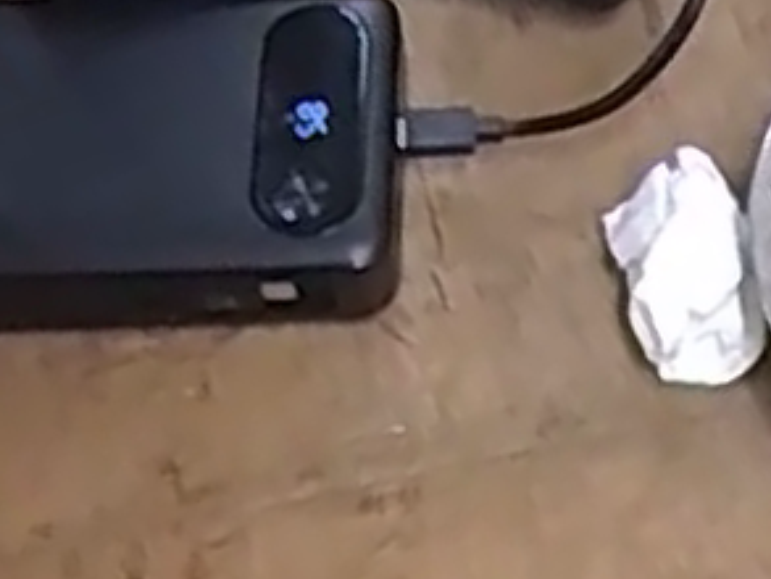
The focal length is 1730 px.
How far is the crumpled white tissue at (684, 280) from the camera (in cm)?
35.8
